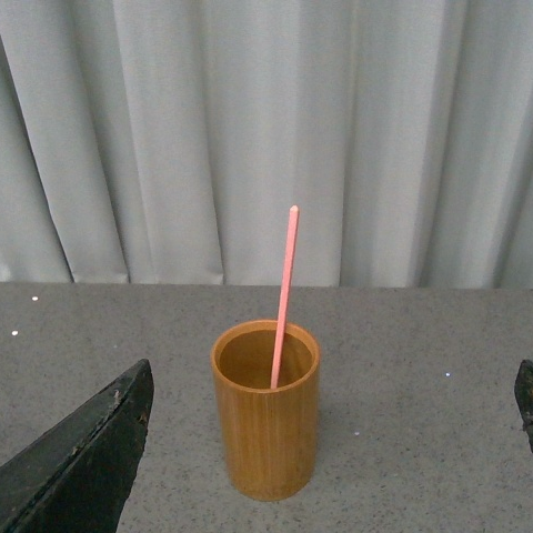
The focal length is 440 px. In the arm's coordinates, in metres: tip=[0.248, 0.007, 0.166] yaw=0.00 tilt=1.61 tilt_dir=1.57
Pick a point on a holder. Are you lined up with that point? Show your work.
Holder: at (265, 411)
Where the gripper would land if lowered vertically: below the picture
Error right in the picture: about -0.030 m
Error up in the picture: about 0.152 m
Picture right, in the arm's axes = (cos(yaw), sin(yaw)) = (cos(0.00), sin(0.00)) = (1.000, 0.000)
Picture up, in the arm's axes = (-sin(yaw), cos(yaw)) = (0.000, 1.000)
Move = error right * picture right + error up * picture up = -0.030 * (1.000, 0.000) + 0.152 * (0.000, 1.000) = (-0.030, 0.152) m
Goal = tip + move = (0.248, 0.007) + (-0.030, 0.152) = (0.218, 0.159) m
Distance to move = sqrt((-0.030)^2 + 0.152^2) = 0.155 m
Lined up (within 0.02 m)? 0.155 >= 0.02, so no
